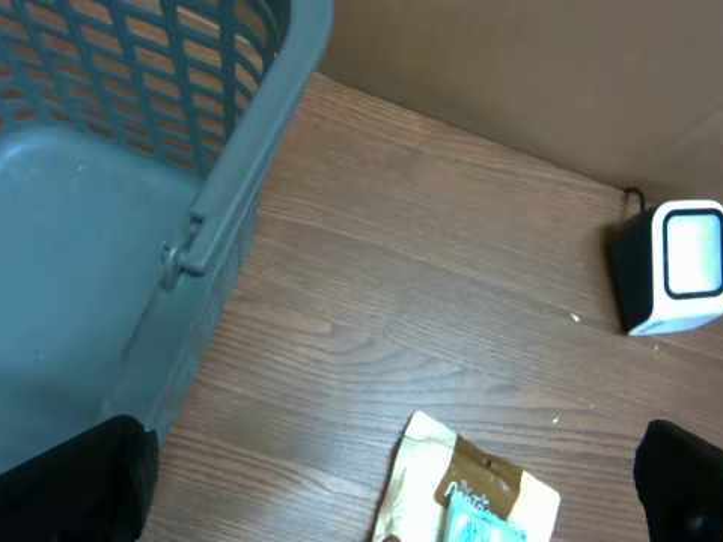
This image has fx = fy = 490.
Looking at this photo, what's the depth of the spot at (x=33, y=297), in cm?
Roughly 40.6 centimeters
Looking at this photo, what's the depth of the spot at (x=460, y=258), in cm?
Roughly 49.3 centimeters
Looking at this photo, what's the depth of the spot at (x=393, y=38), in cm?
Roughly 46.7 centimeters
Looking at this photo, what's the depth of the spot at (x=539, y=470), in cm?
Roughly 43.9 centimeters
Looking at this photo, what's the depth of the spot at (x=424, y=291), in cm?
Roughly 47.6 centimeters
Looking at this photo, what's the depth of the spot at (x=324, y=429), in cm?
Roughly 42.3 centimeters
